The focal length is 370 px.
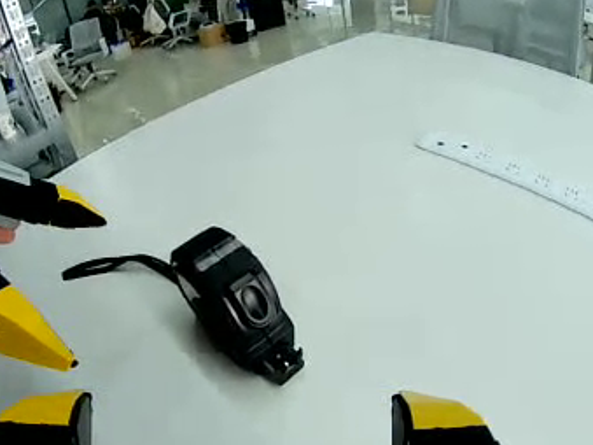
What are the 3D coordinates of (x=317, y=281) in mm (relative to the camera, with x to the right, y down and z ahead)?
(18, 49, 308)

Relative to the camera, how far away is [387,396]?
22.3 cm

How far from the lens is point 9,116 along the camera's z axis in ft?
2.889

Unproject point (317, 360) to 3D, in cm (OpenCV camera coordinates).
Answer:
(1.7, 9.7, 25.2)

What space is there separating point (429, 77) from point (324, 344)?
1.942 feet

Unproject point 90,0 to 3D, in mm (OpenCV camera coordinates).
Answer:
(-3090, -3566, 4439)

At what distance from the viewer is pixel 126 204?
1.411 feet

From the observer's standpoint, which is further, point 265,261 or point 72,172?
point 72,172

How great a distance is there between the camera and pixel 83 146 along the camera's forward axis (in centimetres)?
248.0

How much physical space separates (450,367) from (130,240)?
33.2 cm

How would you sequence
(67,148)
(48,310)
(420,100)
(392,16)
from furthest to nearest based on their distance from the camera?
(392,16)
(67,148)
(420,100)
(48,310)

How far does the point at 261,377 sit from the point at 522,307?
21.5 centimetres

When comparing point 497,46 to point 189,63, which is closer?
point 497,46

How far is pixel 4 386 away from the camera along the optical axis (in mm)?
231

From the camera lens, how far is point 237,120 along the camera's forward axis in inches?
22.80

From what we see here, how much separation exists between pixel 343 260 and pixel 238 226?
115 mm

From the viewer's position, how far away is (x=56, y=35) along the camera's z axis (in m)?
4.330

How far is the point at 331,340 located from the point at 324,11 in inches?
220.10

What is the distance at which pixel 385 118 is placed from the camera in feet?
1.737

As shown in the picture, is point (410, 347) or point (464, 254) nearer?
point (410, 347)

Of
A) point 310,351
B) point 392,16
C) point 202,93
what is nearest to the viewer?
point 310,351

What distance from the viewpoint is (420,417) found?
3.46 inches
